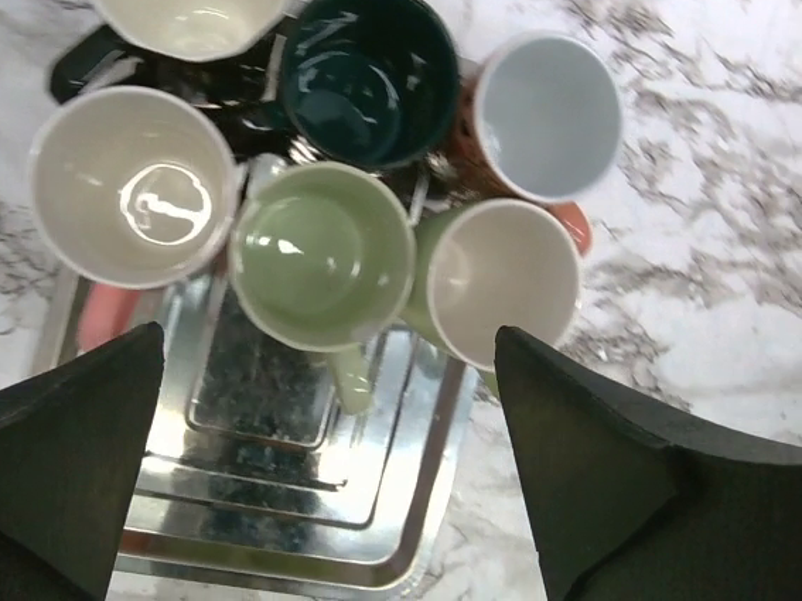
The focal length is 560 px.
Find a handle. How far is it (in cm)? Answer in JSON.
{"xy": [347, 366], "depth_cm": 27.0}
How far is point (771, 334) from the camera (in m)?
0.418
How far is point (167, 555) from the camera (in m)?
0.332
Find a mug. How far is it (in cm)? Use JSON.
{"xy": [323, 246], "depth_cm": 34.1}
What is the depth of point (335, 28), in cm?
28.7
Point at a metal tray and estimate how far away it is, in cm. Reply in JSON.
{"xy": [272, 491], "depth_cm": 34.6}
